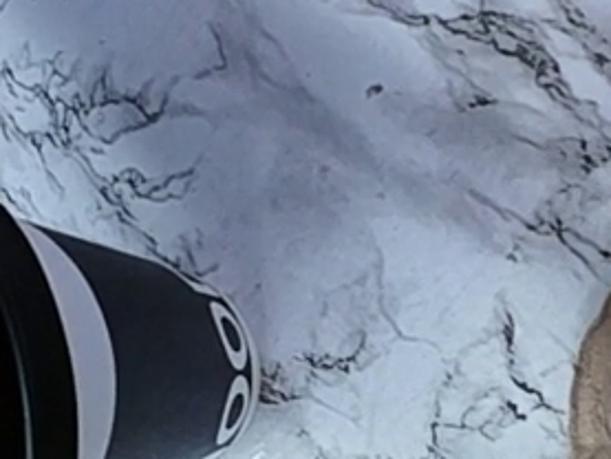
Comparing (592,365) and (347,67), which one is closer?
(592,365)

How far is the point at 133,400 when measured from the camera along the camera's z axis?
13.6 centimetres

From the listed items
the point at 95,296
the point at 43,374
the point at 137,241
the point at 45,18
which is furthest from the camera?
the point at 45,18

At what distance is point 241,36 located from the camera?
0.238 metres

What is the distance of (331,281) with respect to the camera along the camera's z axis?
21.9 centimetres

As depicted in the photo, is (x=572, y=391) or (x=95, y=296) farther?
(x=572, y=391)

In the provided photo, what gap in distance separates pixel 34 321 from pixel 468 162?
0.133 meters

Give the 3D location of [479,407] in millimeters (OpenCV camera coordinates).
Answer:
(48, 48, 201)

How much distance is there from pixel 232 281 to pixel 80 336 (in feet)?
0.352

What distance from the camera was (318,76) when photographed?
0.746 feet

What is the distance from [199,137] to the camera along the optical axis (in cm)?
24.0

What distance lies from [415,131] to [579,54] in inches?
2.04

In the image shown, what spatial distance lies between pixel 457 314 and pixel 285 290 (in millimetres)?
51

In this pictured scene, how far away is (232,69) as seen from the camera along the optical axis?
238 millimetres

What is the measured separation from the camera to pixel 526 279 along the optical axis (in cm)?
20.0

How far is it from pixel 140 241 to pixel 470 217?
0.347 feet

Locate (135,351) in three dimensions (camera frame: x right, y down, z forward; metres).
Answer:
(-0.031, 0.023, 0.139)

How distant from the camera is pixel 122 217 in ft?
0.808

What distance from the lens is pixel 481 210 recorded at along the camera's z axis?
207 millimetres

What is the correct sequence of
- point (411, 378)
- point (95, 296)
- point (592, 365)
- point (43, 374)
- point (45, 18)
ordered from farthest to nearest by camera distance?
point (45, 18) → point (411, 378) → point (592, 365) → point (95, 296) → point (43, 374)

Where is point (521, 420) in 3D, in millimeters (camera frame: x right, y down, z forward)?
(58, 51, 196)

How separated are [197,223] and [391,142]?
0.066 m

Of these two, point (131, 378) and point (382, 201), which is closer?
point (131, 378)
